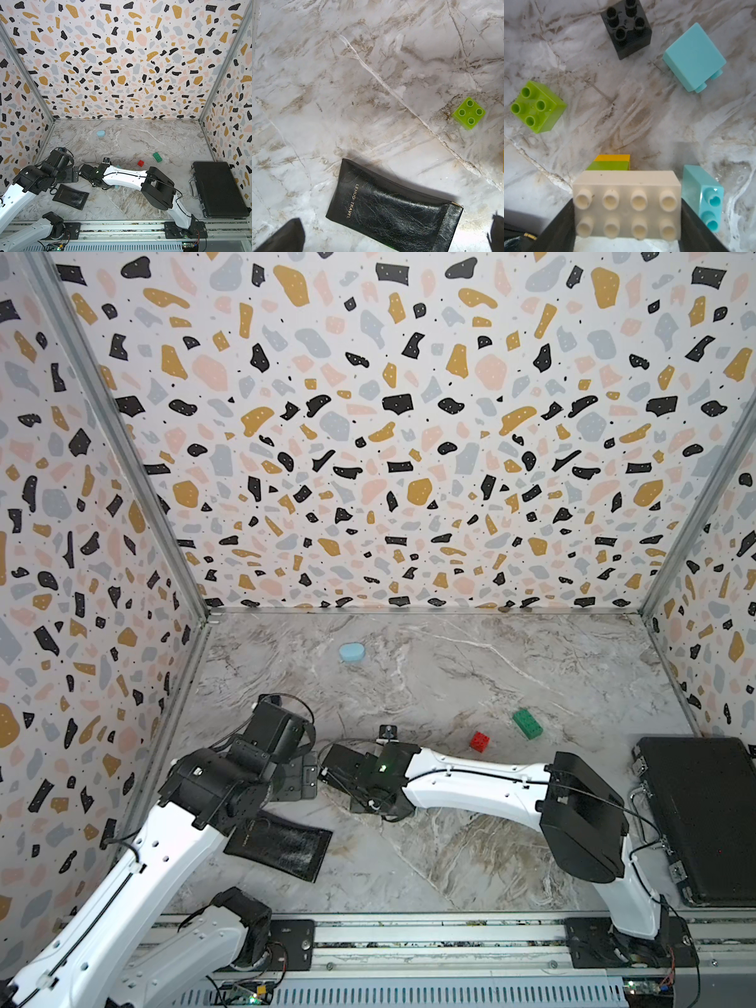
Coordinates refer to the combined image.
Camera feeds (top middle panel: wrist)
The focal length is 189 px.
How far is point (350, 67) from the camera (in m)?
0.302
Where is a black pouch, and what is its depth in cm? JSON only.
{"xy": [393, 215], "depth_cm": 25.5}
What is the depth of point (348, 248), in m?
0.276
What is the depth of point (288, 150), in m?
0.299
